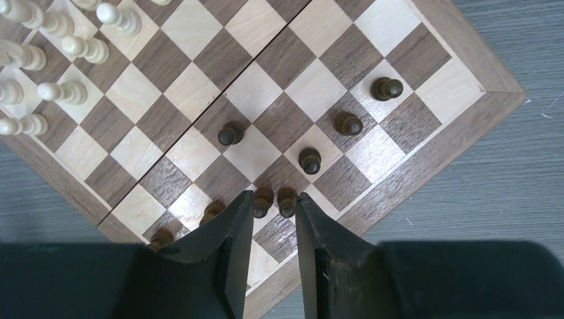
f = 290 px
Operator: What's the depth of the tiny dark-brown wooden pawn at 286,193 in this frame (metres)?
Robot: The depth is 0.203 metres.
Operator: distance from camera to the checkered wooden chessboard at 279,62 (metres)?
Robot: The camera is 0.188 metres from the checkered wooden chessboard at 279,62.
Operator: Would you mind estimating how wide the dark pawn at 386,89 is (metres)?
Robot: Probably around 0.014 metres.
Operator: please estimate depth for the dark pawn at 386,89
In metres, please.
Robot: I'd estimate 0.165 metres.
